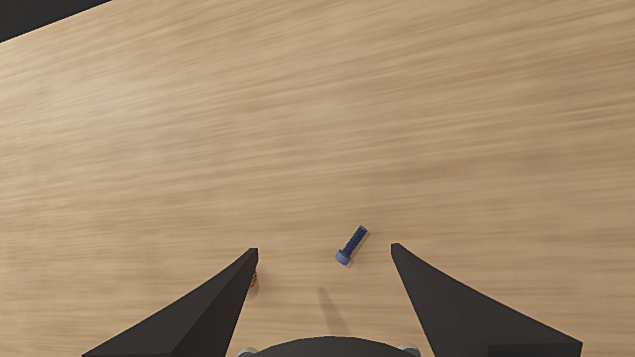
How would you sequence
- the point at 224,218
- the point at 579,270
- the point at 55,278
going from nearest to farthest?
the point at 579,270, the point at 224,218, the point at 55,278

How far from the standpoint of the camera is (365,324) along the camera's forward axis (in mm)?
206

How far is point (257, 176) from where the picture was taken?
0.778 feet

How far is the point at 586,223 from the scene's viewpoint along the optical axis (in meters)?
0.173

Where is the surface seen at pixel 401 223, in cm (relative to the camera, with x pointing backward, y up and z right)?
(-20.3, -3.7, 6.9)

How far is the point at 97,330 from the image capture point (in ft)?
0.906

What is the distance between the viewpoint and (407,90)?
207 mm

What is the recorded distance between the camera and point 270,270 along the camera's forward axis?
229 mm

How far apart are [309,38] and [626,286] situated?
0.302 metres

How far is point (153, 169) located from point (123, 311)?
0.518ft

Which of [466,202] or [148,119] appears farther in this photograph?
[148,119]

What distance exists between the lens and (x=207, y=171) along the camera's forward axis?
25.1cm

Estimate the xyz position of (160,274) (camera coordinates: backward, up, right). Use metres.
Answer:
(-0.259, -0.100, -0.164)

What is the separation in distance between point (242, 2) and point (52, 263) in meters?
0.374

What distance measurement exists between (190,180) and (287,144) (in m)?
0.110

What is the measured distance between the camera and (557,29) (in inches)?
7.20
